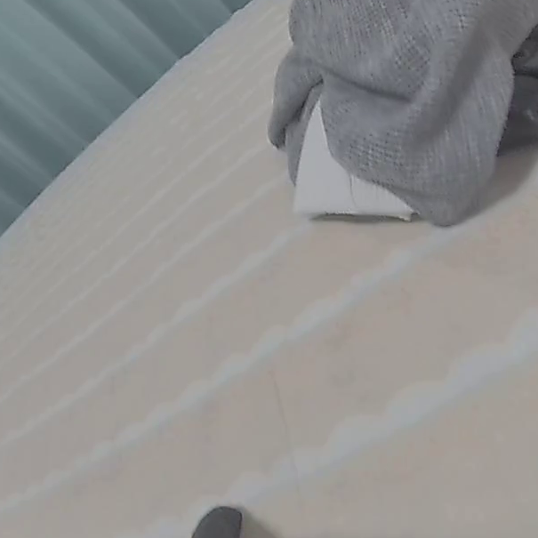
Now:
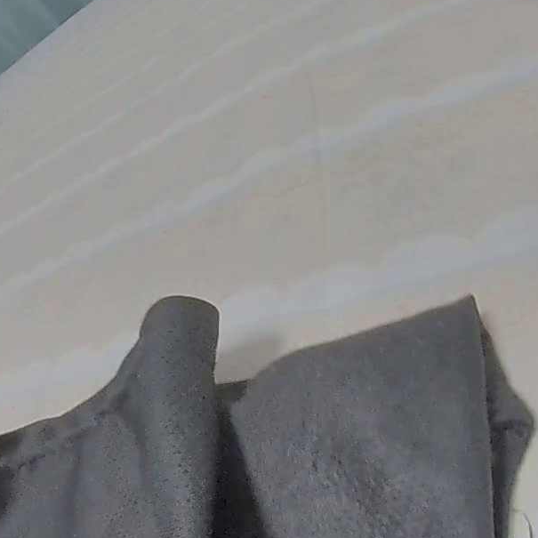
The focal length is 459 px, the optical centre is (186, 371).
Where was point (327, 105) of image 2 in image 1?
[297, 418]
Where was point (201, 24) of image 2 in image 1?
[156, 264]
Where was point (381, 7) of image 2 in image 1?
[325, 272]
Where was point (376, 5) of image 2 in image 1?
[320, 268]
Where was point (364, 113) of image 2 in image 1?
[332, 434]
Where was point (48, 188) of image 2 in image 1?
[50, 461]
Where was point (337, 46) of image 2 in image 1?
[293, 331]
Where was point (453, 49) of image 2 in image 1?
[402, 344]
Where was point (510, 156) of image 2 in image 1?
[469, 497]
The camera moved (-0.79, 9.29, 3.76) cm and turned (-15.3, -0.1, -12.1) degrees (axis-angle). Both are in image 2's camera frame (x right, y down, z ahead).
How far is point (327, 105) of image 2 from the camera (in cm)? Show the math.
Match in image 1: (297, 418)
Lens distortion: too large to triangulate
Depth by eye ≈ 18.2 cm
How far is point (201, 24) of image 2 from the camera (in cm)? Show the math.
Match in image 1: (156, 264)
Lens distortion: too large to triangulate
Depth by eye ≈ 34.8 cm
